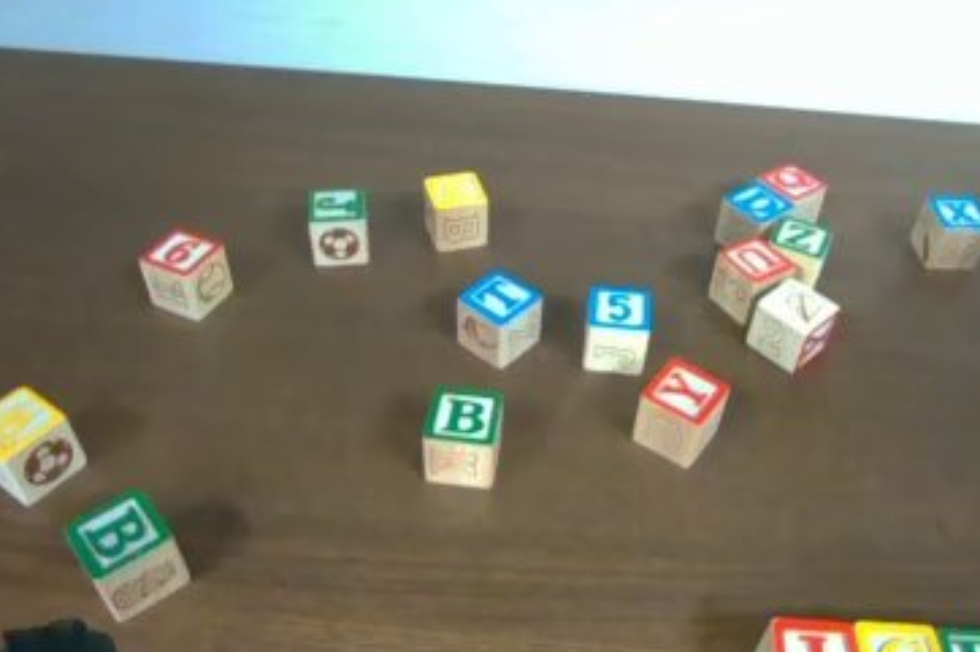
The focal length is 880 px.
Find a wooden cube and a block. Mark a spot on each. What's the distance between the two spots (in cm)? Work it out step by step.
Wooden cube: at (123, 539), depth ~ 31.9 cm
Block: at (20, 436), depth ~ 34.9 cm
Offset in the image plane ~ 6.6 cm
Depth offset = 34.9 - 31.9 = 3.0 cm
Total distance = sqrt(offset in the image plane**2 + depth offset**2) = sqrt(6.6**2 + 3.0**2) = 7.2 cm
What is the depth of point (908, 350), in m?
0.462
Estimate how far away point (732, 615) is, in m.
0.346
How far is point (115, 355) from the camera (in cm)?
42.6
